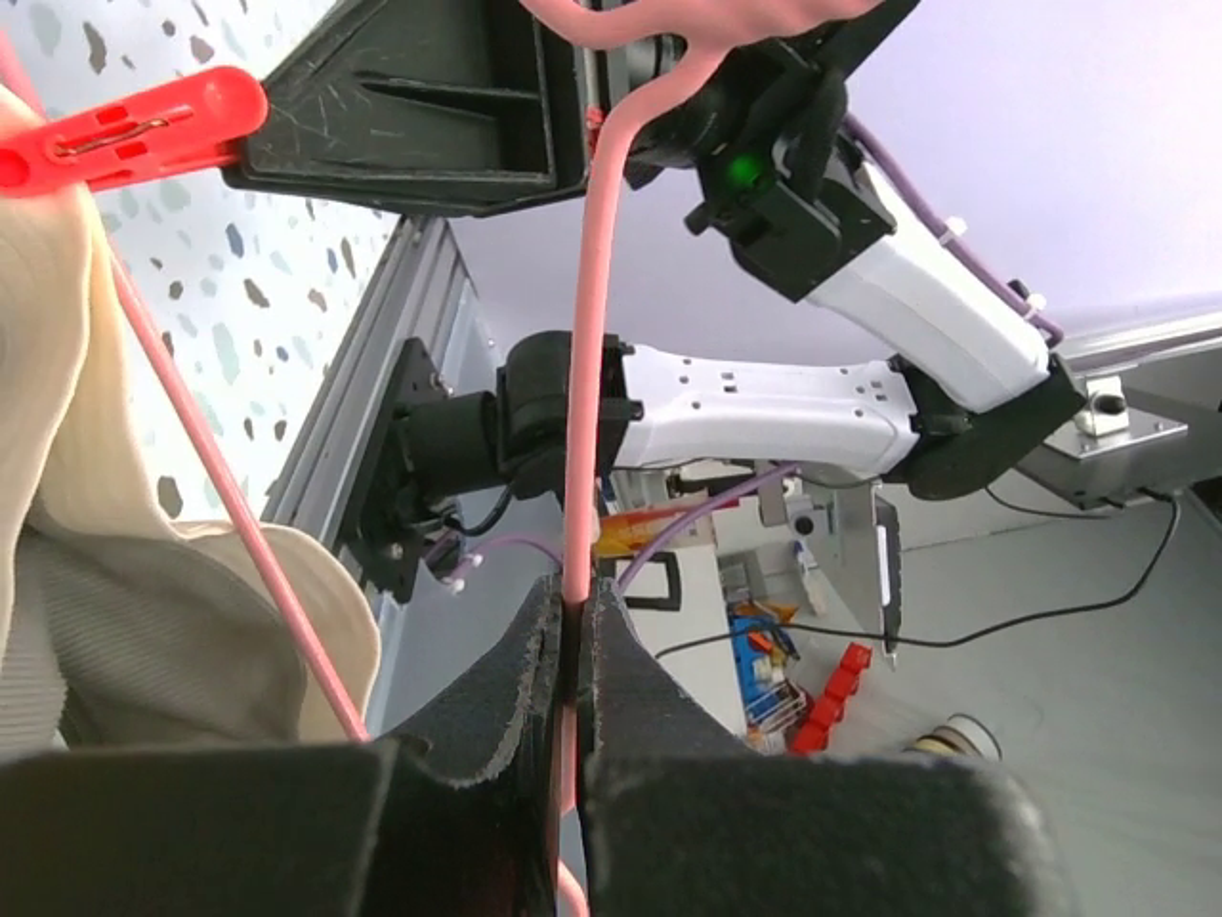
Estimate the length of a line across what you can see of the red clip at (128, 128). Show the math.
Real size: about 1.6 cm
Edge pixels: (121, 99), (142, 183)
Size in pixels = sqrt((142 - 121)^2 + (183 - 99)^2) = 87 px
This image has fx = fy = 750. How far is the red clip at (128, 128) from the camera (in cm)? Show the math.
Distance = focal length * real size / size in pixels = 750 * 1.6 / 87 = 13.8 cm
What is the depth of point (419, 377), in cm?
52.6
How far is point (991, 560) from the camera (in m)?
2.87
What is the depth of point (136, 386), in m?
0.27
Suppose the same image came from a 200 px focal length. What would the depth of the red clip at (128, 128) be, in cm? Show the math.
Distance = focal length * real size / size in pixels = 200 * 1.6 / 87 = 3.7 cm
